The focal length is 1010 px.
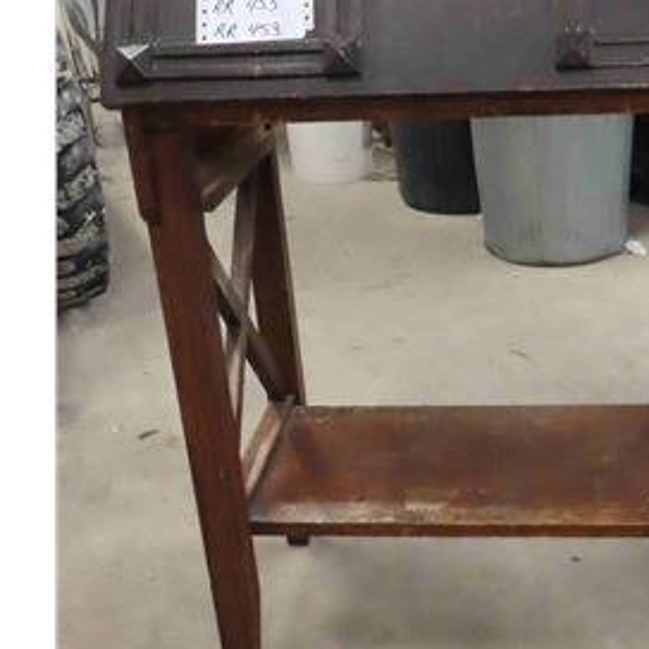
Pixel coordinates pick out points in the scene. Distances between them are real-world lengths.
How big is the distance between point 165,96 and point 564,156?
1774 mm

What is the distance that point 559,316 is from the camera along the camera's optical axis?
8.56ft

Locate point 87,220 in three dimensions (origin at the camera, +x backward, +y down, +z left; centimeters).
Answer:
(-281, -28, 63)

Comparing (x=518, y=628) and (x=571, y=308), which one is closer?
(x=518, y=628)

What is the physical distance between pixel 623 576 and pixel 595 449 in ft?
0.99

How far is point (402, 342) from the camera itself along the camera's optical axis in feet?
8.40

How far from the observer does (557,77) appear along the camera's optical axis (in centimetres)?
106

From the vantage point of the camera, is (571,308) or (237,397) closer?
(237,397)

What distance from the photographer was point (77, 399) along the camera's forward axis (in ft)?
8.03

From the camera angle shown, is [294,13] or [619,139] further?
[619,139]

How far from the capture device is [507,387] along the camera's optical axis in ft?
7.57

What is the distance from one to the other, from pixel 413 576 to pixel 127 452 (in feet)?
2.44

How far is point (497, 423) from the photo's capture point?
1667mm

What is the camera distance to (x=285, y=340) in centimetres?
186

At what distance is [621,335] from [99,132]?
2684 mm

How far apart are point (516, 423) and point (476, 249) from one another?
1.45m

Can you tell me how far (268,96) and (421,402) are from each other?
1.26 m

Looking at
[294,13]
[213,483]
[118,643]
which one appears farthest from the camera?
[118,643]

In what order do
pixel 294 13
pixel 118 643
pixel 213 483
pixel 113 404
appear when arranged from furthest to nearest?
pixel 113 404 > pixel 118 643 > pixel 213 483 > pixel 294 13

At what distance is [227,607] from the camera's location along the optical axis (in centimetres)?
151

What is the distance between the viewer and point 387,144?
12.8ft

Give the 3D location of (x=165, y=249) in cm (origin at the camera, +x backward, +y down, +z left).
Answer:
(-129, -9, 19)

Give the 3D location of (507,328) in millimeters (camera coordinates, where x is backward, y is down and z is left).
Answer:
(-2572, 10, -469)
